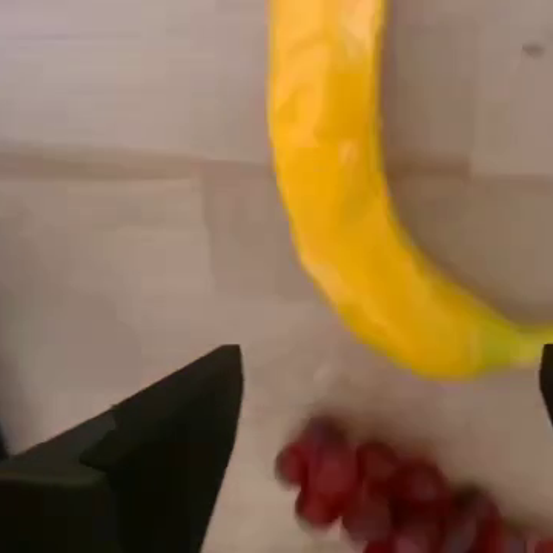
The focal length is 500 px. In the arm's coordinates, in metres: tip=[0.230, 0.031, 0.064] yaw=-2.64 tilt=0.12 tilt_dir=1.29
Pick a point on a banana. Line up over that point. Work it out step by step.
Banana: pixel (354, 215)
Going straight down, the gripper lands at: (389, 292)
Offset right in the picture ~ -0.011 m
Offset up in the picture ~ 0.022 m
Picture right, in the arm's axes = (cos(yaw), sin(yaw)) = (cos(-2.64), sin(-2.64)) = (-0.877, -0.481)
Picture up, in the arm's axes = (-sin(yaw), cos(yaw)) = (0.481, -0.877)
Move = offset right * picture right + offset up * picture up = -0.011 * (-0.877, -0.481) + 0.022 * (0.481, -0.877) = (0.020, -0.014) m
Target = tip + move = (0.230, 0.031) + (0.020, -0.014) = (0.250, 0.017) m
Distance to move = sqrt(0.020**2 + (-0.014)**2) = 0.024 m
Lined up to begin with (within 0.02 m)? 0.024 >= 0.02, so no
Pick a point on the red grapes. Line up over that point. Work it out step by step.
Red grapes: pixel (383, 495)
Going straight down, the gripper lands at: (389, 292)
Offset right in the picture ~ 0.000 m
Offset up in the picture ~ -0.085 m
Picture right, in the arm's axes = (cos(yaw), sin(yaw)) = (cos(-2.64), sin(-2.64)) = (-0.877, -0.481)
Picture up, in the arm's axes = (-sin(yaw), cos(yaw)) = (0.481, -0.877)
Move = offset right * picture right + offset up * picture up = 0.000 * (-0.877, -0.481) + (-0.085) * (0.481, -0.877) = (-0.041, 0.075) m
Target = tip + move = (0.230, 0.031) + (-0.041, 0.075) = (0.189, 0.106) m
Distance to move = sqrt((-0.041)**2 + 0.075**2) = 0.085 m
Lined up to begin with (within 0.02 m)? 0.085 >= 0.02, so no
